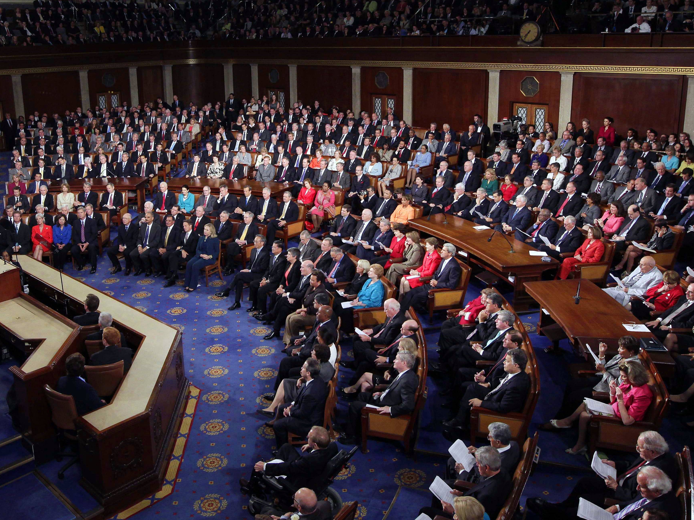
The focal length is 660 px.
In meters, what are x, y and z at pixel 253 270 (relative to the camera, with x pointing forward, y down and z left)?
(9.82, 0.15, 1.39)

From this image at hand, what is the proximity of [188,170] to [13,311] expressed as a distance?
7.68 meters

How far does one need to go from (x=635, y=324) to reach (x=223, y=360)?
15.3ft

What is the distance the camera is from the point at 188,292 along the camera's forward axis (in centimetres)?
1027

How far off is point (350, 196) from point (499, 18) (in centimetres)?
668

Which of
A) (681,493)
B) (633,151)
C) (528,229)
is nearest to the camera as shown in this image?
(681,493)

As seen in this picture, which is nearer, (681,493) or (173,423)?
(681,493)

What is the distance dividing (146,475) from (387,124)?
1306 cm

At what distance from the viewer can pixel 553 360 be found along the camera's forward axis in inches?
306

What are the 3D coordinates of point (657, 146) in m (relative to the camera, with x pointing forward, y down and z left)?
(13.31, -2.27, -6.23)

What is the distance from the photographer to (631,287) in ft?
26.7

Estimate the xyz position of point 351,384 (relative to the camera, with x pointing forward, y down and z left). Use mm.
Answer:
(7137, 1347, -52)

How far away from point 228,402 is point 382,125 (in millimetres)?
11861

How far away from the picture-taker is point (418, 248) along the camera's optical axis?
926 centimetres

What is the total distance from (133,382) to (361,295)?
3218 millimetres

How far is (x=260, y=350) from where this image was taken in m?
8.31

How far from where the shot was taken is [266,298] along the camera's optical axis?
9325 millimetres

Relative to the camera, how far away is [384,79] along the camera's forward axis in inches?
786

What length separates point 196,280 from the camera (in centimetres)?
1038

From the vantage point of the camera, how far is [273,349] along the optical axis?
27.4ft

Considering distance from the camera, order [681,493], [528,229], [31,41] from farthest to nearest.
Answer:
[31,41] > [528,229] > [681,493]

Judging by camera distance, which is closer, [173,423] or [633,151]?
[173,423]
